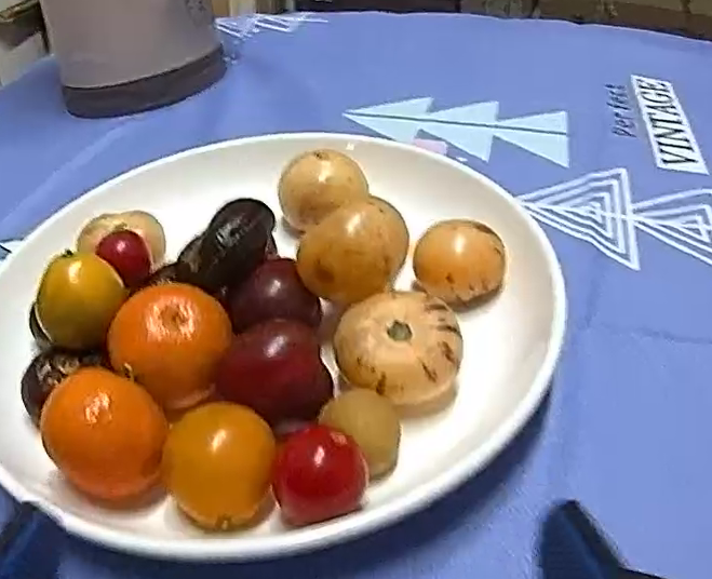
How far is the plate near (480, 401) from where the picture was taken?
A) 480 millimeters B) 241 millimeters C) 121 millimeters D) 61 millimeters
B)
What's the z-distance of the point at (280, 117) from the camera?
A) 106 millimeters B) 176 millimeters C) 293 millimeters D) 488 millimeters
D)
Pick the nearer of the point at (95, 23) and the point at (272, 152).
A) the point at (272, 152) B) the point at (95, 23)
A)
